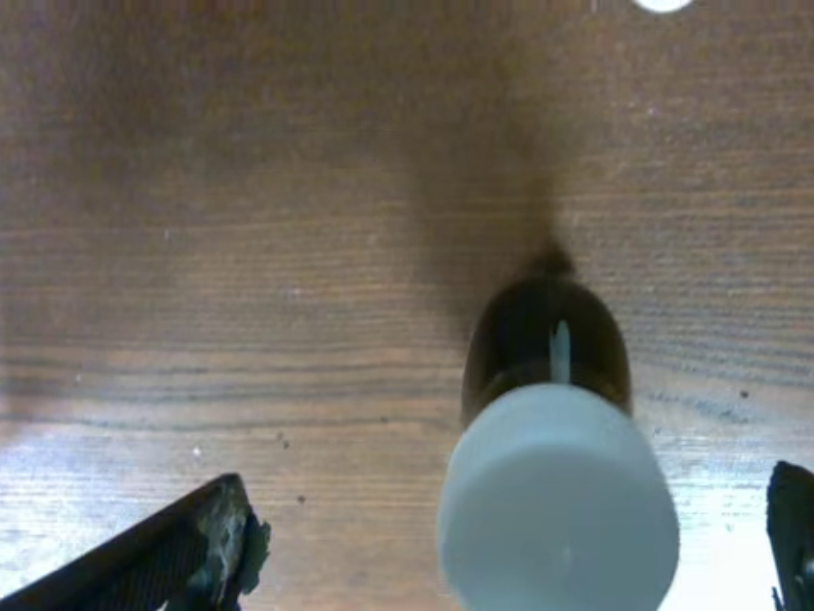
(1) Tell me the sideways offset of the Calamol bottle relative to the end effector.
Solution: right 0.008 metres
